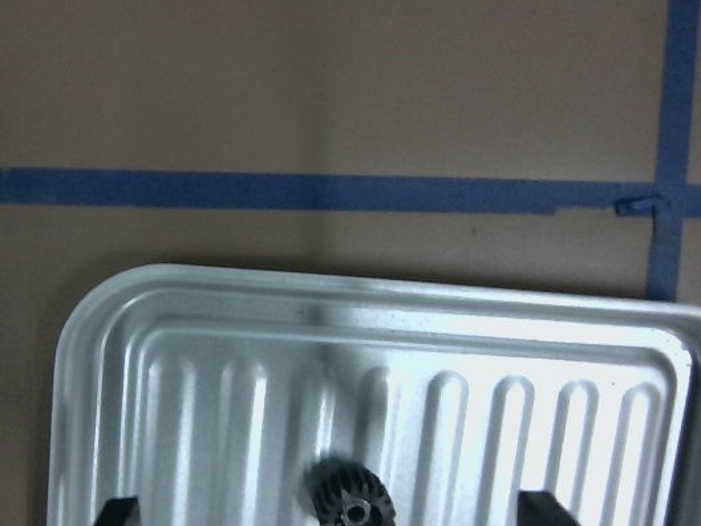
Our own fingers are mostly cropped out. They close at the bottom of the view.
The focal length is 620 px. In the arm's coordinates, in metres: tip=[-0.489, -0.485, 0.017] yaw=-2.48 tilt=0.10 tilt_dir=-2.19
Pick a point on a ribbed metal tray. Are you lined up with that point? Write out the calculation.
Ribbed metal tray: at (515, 352)
Where the gripper would land: (315, 485)
Offset right in the picture: about 0.058 m
Offset up in the picture: about 0.036 m
Picture right, in the arm's axes = (cos(yaw), sin(yaw)) = (cos(-2.48), sin(-2.48)) = (-0.789, -0.614)
Picture up, in the arm's axes = (-sin(yaw), cos(yaw)) = (0.614, -0.789)
Move = offset right * picture right + offset up * picture up = 0.058 * (-0.789, -0.614) + 0.036 * (0.614, -0.789) = (-0.024, -0.064) m
New position = tip + move = (-0.489, -0.485) + (-0.024, -0.064) = (-0.513, -0.549) m
Distance to move = sqrt((-0.024)^2 + (-0.064)^2) = 0.068 m
Lined up (within 0.02 m)? 0.068 >= 0.02, so no
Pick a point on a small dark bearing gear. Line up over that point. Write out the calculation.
Small dark bearing gear: at (356, 512)
Where the gripper would land: (315, 485)
Offset right in the picture: about 0.011 m
Offset up in the picture: about -0.007 m
Picture right, in the arm's axes = (cos(yaw), sin(yaw)) = (cos(-2.48), sin(-2.48)) = (-0.789, -0.614)
Picture up, in the arm's axes = (-sin(yaw), cos(yaw)) = (0.614, -0.789)
Move = offset right * picture right + offset up * picture up = 0.011 * (-0.789, -0.614) + (-0.007) * (0.614, -0.789) = (-0.013, -0.001) m
New position = tip + move = (-0.489, -0.485) + (-0.013, -0.001) = (-0.502, -0.486) m
Distance to move = sqrt((-0.013)^2 + (-0.001)^2) = 0.013 m
Lined up before the move (within 0.02 m)? 0.013 < 0.02, so yes
